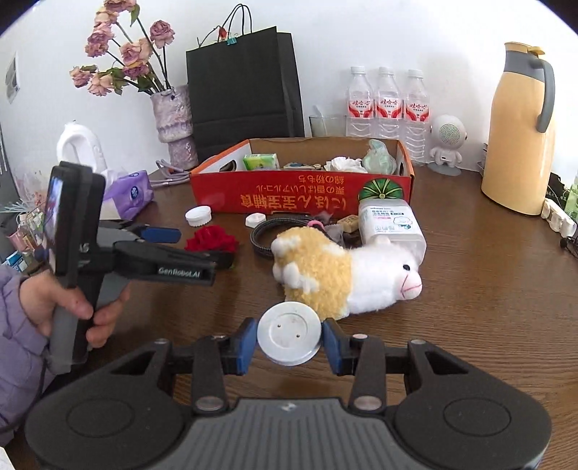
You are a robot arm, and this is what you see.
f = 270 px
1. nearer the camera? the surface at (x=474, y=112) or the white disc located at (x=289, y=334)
the white disc located at (x=289, y=334)
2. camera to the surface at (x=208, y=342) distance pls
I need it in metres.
roughly 0.088 m
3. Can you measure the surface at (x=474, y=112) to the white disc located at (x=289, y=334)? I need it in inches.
roughly 25.9 in
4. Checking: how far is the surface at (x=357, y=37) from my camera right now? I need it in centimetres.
roughly 43.8 cm
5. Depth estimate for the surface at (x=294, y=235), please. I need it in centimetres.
roughly 23.8 cm
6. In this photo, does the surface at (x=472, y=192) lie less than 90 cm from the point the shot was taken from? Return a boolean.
true
